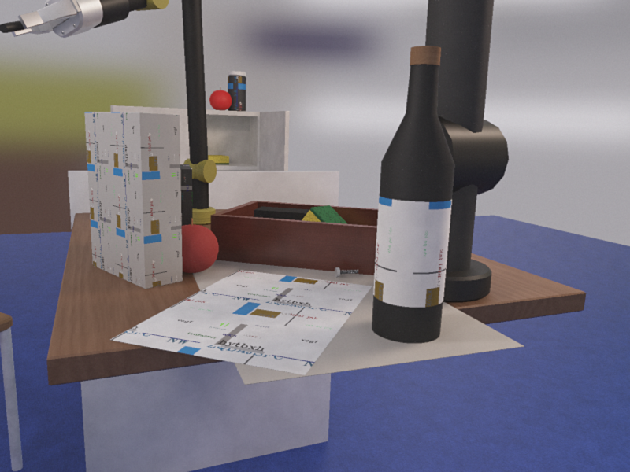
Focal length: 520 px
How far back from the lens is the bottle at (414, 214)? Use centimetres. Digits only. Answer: 51.8
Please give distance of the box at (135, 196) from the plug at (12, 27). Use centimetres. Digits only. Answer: 30.2
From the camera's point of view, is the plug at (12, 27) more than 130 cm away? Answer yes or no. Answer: No.
